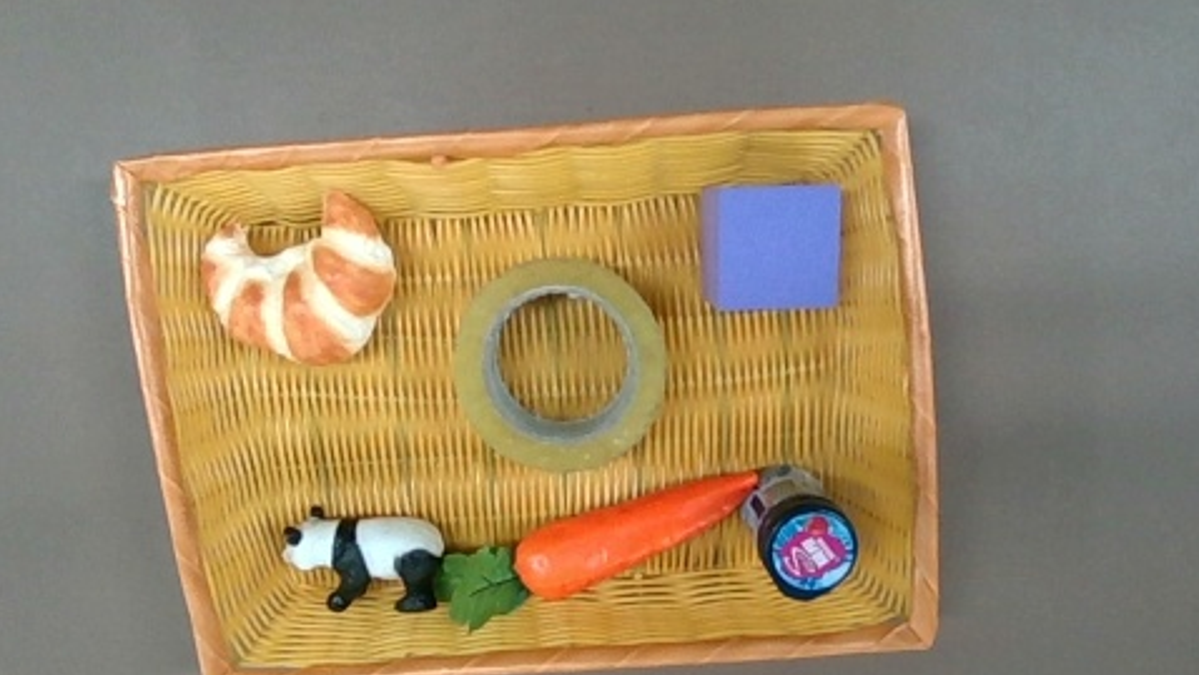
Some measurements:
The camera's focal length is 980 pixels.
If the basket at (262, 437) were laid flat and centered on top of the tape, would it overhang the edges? Yes
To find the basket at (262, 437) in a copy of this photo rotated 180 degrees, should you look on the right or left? Right
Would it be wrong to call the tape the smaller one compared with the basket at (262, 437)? No
